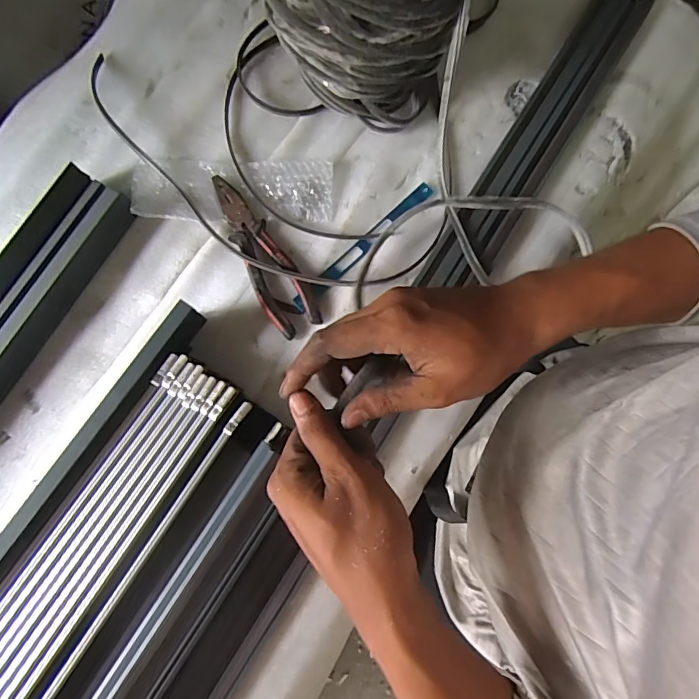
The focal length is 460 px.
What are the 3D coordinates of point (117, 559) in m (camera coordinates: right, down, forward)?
(-0.214, 0.194, 0.421)

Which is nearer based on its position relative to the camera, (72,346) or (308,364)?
(308,364)

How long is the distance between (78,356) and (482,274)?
45.5 centimetres

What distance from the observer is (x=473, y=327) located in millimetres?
285

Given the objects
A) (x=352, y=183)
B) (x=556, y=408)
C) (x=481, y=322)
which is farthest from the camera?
(x=352, y=183)

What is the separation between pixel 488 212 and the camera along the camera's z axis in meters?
0.508

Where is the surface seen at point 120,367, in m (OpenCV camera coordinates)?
(-0.255, 0.020, 0.508)

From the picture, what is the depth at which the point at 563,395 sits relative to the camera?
36.2 cm

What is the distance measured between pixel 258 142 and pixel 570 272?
406mm

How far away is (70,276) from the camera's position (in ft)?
1.690

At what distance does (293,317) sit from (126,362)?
0.192 metres

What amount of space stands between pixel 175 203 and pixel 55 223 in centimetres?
13.7

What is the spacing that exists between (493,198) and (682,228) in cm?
20.6

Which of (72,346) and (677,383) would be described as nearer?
(677,383)

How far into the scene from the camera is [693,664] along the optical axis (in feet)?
0.594

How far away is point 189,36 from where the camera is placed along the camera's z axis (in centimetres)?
58.8

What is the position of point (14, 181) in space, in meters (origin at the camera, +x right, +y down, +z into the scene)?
(-0.399, -0.200, 0.545)

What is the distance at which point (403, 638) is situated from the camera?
0.834 feet

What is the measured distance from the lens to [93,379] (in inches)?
20.06

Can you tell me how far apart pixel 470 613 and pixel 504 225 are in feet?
1.312

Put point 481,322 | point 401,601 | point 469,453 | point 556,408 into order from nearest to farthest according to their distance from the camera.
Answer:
point 401,601
point 481,322
point 556,408
point 469,453

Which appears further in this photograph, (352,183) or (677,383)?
(352,183)

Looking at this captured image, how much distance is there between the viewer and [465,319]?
0.943ft
